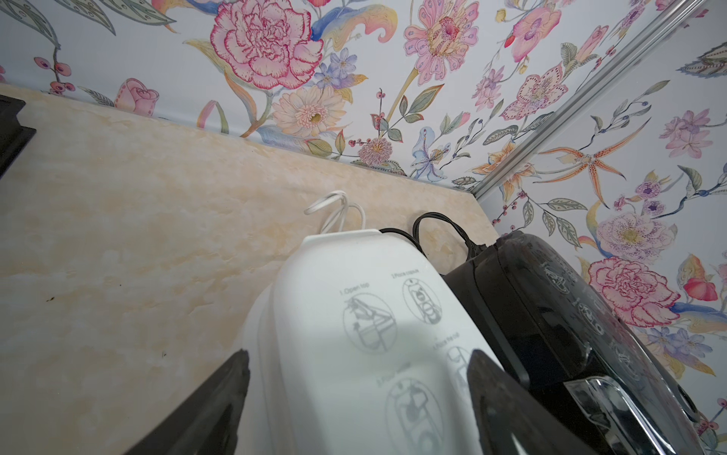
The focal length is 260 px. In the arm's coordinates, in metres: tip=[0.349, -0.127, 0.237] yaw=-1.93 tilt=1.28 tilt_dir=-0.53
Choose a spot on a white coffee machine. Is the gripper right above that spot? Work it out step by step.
White coffee machine: at (354, 308)
Spot straight below the gripper: (360, 366)
Offset right in the picture ≈ -0.005 m
Offset up in the picture ≈ 0.018 m
Picture right, in the arm's axes = (cos(yaw), sin(yaw)) = (cos(-1.93), sin(-1.93)) = (-0.352, -0.936)
Picture up, in the arm's axes = (-sin(yaw), cos(yaw)) = (0.936, -0.352)
Move = offset right · picture right + offset up · picture up = -0.005 · (-0.352, -0.936) + 0.018 · (0.936, -0.352) = (0.019, -0.002) m
Goal = tip + move = (0.349, -0.127) + (0.019, -0.002) = (0.368, -0.129) m
Distance to move = √(0.019² + (-0.002)²) = 0.019 m
Lined up (within 0.02 m)? 0.019 < 0.02, so yes
